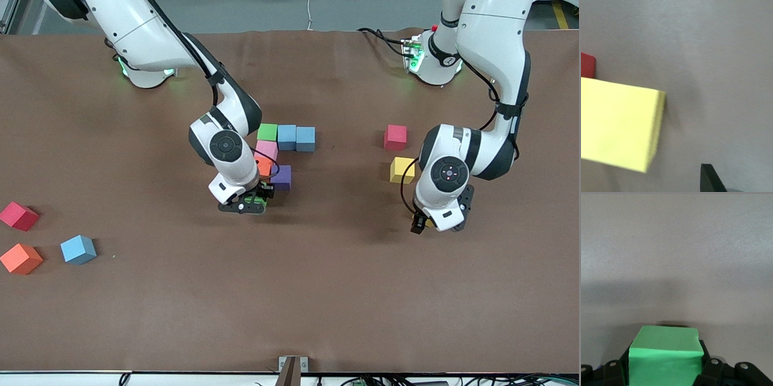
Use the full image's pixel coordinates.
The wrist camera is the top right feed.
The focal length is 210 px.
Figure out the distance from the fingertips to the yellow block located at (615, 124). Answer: Approximately 1.8in.
